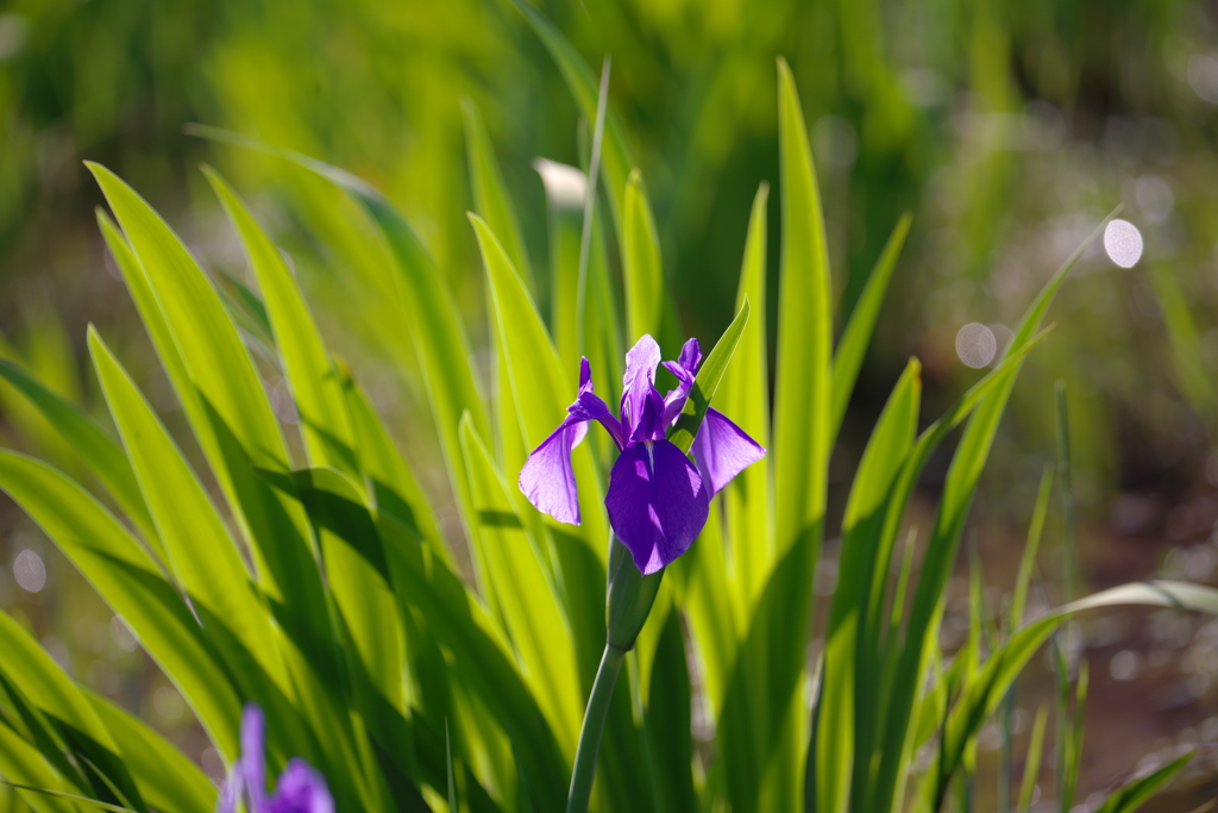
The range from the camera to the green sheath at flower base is 53.9 cm.
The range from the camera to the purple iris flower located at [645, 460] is 51.3 cm.
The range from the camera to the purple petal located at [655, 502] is 50.4 cm.
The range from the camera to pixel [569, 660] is 76.8 cm.
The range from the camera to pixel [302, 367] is 78.6 cm.
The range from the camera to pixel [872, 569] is 76.6 cm.
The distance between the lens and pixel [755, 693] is 79.6 cm.
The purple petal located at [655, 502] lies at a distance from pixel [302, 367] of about 35.6 cm.
